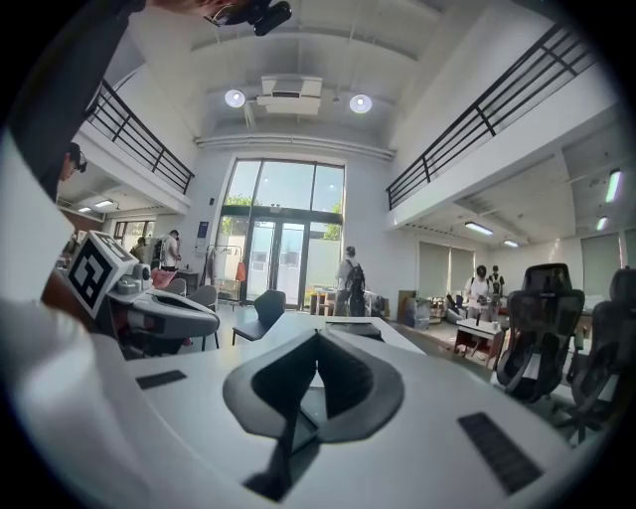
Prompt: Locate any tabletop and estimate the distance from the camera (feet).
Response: (298, 326), 2.7 feet

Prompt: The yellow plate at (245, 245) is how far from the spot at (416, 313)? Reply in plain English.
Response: I don't see any yellow plate in this image.

